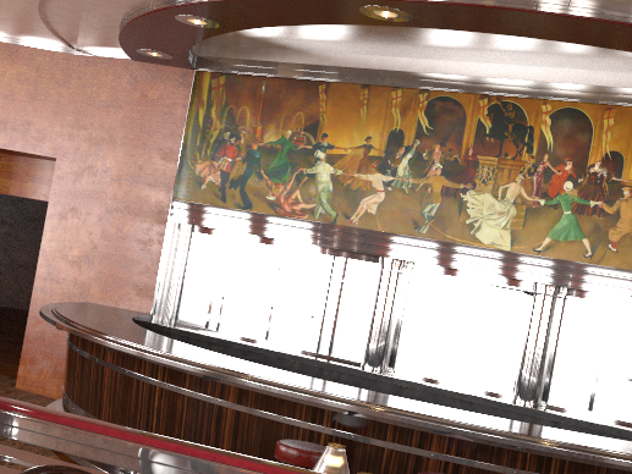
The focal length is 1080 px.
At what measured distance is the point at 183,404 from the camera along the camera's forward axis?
7.28 meters

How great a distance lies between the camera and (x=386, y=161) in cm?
994

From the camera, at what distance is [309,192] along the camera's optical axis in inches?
404

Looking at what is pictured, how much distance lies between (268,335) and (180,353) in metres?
3.24

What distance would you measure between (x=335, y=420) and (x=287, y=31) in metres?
4.19

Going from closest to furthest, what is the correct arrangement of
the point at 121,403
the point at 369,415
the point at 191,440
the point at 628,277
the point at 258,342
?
the point at 369,415 < the point at 191,440 < the point at 121,403 < the point at 628,277 < the point at 258,342

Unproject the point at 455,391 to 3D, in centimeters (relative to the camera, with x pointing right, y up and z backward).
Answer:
(117, -130, -916)

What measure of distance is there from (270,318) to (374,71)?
255cm

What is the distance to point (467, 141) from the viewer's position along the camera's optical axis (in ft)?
31.6

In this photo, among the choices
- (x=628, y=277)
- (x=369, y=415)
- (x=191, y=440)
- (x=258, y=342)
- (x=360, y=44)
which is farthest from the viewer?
(x=258, y=342)

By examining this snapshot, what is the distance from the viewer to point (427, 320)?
982cm

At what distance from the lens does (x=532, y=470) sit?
644 cm

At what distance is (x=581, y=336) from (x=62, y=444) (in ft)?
23.2

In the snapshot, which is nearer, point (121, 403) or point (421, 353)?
point (121, 403)

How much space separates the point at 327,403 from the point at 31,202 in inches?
646

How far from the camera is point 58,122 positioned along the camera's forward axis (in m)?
11.3

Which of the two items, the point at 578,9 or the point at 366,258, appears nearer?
the point at 578,9

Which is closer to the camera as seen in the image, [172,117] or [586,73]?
[586,73]

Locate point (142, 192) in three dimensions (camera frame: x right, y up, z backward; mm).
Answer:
(-1756, 450, -10905)

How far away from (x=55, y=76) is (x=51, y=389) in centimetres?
327

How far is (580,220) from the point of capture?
29.9 ft

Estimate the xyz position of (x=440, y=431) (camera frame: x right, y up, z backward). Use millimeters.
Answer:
(744, -1168, -6495)

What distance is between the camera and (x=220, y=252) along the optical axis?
427 inches
